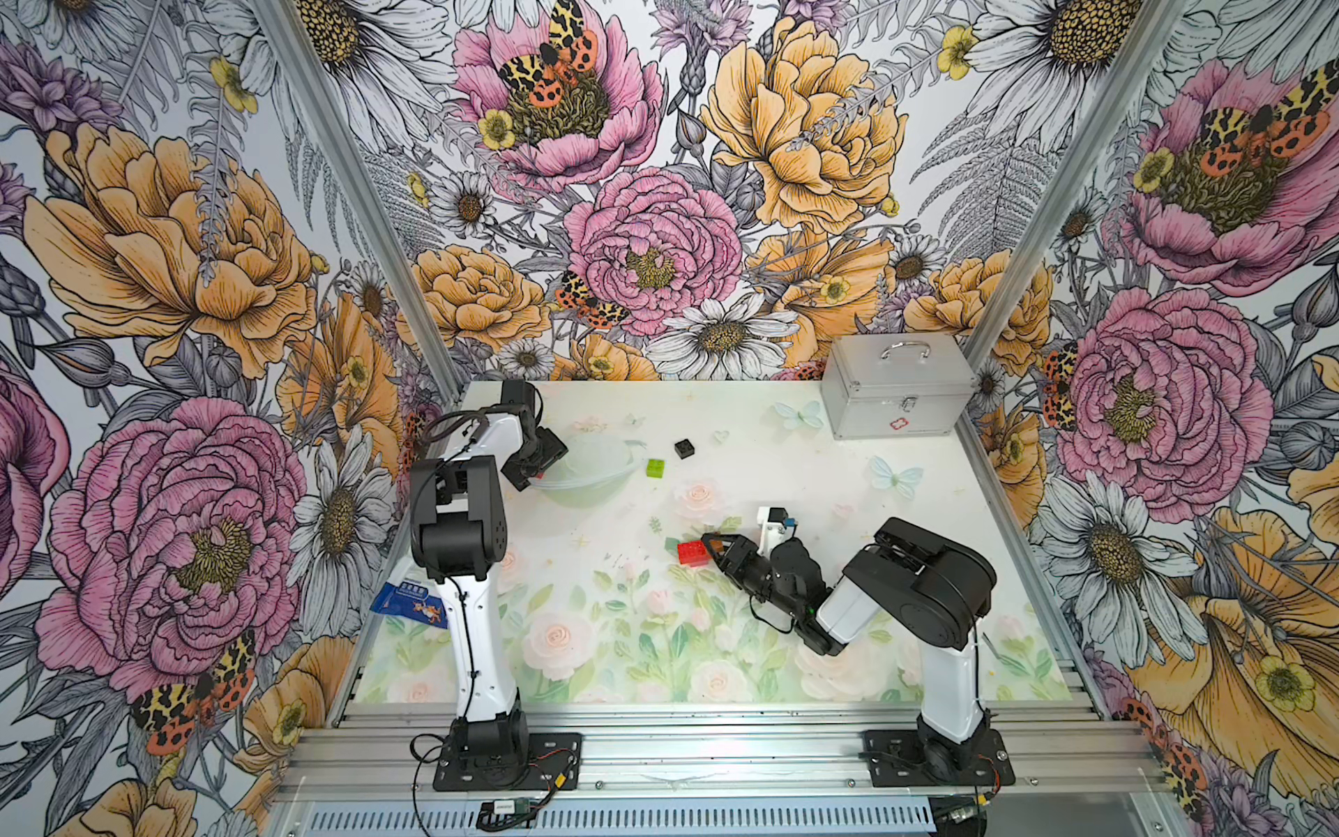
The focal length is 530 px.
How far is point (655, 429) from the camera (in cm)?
116.1
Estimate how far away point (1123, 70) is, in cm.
77.0
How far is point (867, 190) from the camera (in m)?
0.931
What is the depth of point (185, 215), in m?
0.598
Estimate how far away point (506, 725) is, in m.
0.650
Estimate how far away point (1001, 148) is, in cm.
87.7
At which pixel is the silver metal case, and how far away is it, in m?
(896, 385), 1.053 m
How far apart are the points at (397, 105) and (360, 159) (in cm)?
12.0
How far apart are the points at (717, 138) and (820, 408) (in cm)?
60.1
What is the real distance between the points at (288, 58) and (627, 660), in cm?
100.9
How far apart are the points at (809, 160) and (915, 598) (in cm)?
72.1
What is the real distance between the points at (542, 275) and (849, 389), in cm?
64.9
